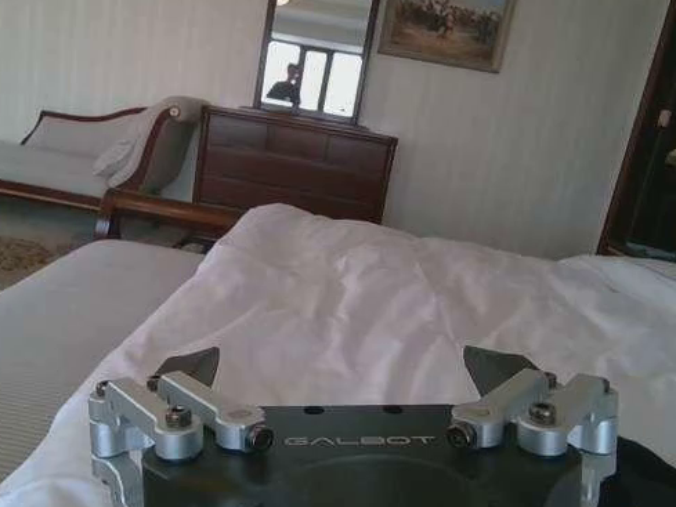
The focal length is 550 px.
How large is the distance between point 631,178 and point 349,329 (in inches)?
127.65

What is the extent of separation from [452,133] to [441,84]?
320mm

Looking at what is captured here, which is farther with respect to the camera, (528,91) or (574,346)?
(528,91)

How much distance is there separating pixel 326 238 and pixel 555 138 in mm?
2664

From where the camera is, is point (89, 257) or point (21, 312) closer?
point (21, 312)

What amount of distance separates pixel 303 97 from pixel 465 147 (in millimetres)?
1110

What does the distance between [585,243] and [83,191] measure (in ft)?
10.471

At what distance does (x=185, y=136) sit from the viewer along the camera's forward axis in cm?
321.0

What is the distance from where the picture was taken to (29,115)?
352.1 centimetres

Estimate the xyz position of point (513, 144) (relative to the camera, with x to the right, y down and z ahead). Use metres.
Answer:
(1.149, -0.720, 3.609)

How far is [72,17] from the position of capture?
337.1cm

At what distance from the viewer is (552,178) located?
3.662 meters

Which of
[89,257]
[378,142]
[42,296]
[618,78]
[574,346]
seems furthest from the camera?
[618,78]

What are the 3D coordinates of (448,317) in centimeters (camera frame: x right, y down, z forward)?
(20.2, 11.6, 101.9)

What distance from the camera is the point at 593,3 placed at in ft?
11.144

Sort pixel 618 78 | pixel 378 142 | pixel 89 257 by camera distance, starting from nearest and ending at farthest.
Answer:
pixel 89 257 < pixel 378 142 < pixel 618 78

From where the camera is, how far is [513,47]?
136.14 inches

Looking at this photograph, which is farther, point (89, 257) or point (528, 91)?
point (528, 91)

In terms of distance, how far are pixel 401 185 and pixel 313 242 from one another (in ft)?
7.689

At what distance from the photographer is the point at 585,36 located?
3.445m

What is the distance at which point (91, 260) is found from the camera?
148.2 cm

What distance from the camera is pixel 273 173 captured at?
10.438 ft

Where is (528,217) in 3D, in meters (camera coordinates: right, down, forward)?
(1.280, -0.245, 3.725)
